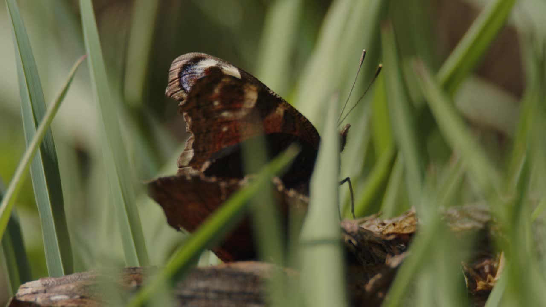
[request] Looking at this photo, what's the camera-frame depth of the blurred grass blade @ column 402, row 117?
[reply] 12.4cm
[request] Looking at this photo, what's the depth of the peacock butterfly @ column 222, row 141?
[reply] 14.8cm
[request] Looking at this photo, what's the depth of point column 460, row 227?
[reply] 12.9cm
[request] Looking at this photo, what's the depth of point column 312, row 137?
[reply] 15.7cm
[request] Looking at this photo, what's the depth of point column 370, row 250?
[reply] 10.8cm
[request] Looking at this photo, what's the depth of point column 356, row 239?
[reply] 10.7cm
